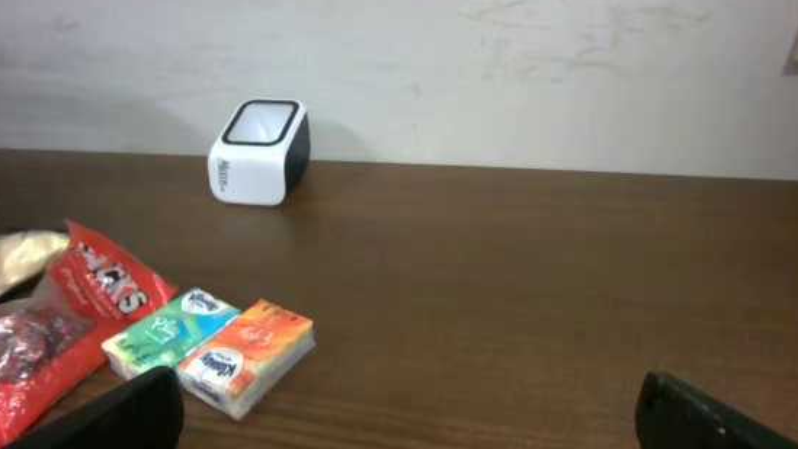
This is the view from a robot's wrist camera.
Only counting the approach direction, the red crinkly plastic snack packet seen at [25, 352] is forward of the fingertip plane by 15 centimeters.
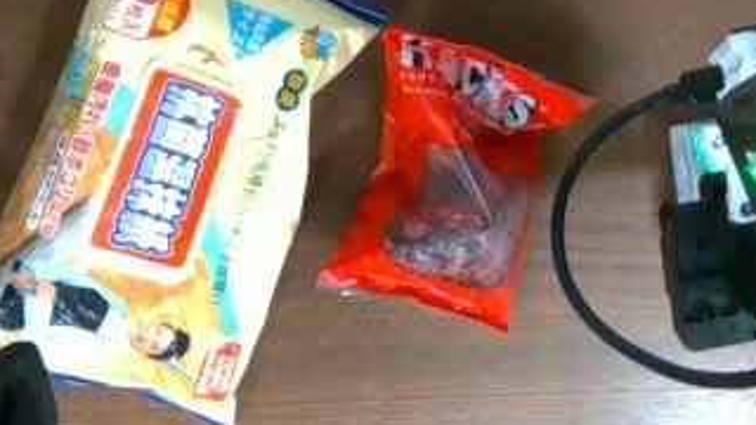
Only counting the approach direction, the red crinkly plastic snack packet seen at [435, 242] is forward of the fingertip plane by 23 centimeters.
